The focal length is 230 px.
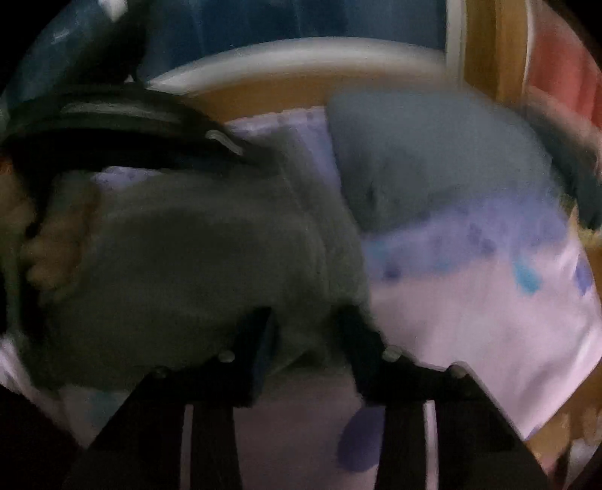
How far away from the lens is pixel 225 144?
4.32 inches

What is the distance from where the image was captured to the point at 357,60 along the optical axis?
283 millimetres

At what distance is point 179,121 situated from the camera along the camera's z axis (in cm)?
9.1

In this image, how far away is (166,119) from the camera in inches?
3.42

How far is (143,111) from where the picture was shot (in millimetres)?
78
